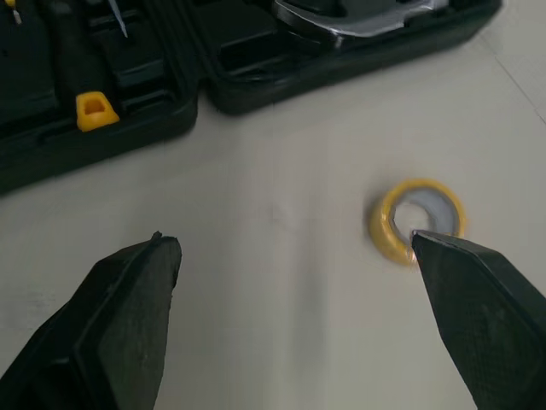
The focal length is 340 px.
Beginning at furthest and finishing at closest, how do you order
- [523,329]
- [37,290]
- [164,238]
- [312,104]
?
[312,104], [37,290], [164,238], [523,329]

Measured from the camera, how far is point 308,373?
0.16 meters

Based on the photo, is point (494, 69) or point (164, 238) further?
point (494, 69)

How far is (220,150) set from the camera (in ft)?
0.64

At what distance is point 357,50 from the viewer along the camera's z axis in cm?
20.0

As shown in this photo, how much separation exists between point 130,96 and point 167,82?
22mm

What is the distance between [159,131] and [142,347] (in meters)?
0.14

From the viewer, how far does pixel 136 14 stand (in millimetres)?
194

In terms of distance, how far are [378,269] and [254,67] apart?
5.33 inches

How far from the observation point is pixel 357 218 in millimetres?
189

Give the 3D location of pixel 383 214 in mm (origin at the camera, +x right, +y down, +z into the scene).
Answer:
(58, 4, 177)

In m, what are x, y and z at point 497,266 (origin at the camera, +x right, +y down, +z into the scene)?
(0.045, 0.012, 0.067)

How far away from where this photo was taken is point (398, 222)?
0.606 feet

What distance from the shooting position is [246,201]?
188 millimetres

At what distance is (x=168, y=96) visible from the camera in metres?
0.19

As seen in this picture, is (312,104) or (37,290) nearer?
(37,290)

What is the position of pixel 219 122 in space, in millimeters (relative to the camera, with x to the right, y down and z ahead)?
(-32, -50, 200)

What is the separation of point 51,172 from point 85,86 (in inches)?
1.99

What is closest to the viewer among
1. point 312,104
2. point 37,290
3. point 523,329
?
point 523,329

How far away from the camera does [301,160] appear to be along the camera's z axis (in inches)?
7.80

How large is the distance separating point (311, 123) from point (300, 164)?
0.095ft

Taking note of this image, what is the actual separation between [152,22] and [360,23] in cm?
12.3

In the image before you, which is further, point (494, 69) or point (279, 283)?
point (494, 69)
